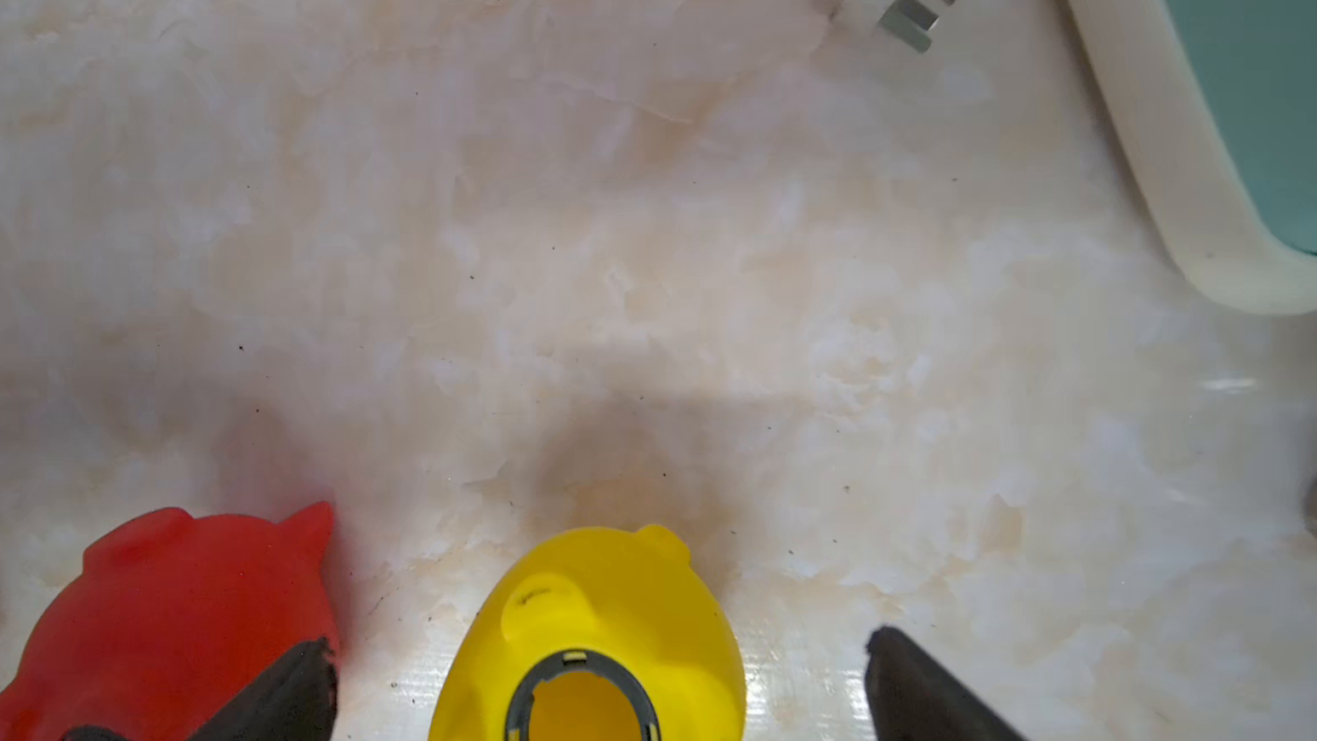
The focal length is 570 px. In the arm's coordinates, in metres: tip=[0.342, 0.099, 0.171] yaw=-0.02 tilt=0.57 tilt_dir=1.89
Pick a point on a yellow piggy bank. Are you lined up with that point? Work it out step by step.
Yellow piggy bank: at (598, 586)
Going straight down, the gripper lands at: (678, 494)
Gap right in the image ≈ -0.017 m
Gap up in the image ≈ -0.011 m
Image right, in the arm's axes = (cos(yaw), sin(yaw)) = (cos(-0.02), sin(-0.02)) = (1.000, -0.020)
Image up, in the arm's axes = (-sin(yaw), cos(yaw)) = (0.020, 1.000)
Move = gap right · image right + gap up · image up = -0.017 · (1.000, -0.020) + (-0.011) · (0.020, 1.000) = (-0.017, -0.011) m
Goal = tip + move = (0.342, 0.099) + (-0.017, -0.011) = (0.325, 0.088) m
Length of the move = √((-0.017)² + (-0.011)²) = 0.02025 m
Lined up (within 0.02 m)? 0.02025 ≥ 0.02, so no
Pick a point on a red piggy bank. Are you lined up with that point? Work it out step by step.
Red piggy bank: at (173, 612)
Going straight down, the gripper lands at: (678, 494)
Gap right in the image ≈ -0.174 m
Gap up in the image ≈ -0.032 m
Image right, in the arm's axes = (cos(yaw), sin(yaw)) = (cos(-0.02), sin(-0.02)) = (1.000, -0.020)
Image up, in the arm's axes = (-sin(yaw), cos(yaw)) = (0.020, 1.000)
Move = gap right · image right + gap up · image up = -0.174 · (1.000, -0.020) + (-0.032) · (0.020, 1.000) = (-0.175, -0.029) m
Goal = tip + move = (0.342, 0.099) + (-0.175, -0.029) = (0.167, 0.070) m
Length of the move = √((-0.175)² + (-0.029)²) = 0.177 m
Lined up (within 0.02 m)? 0.177 ≥ 0.02, so no
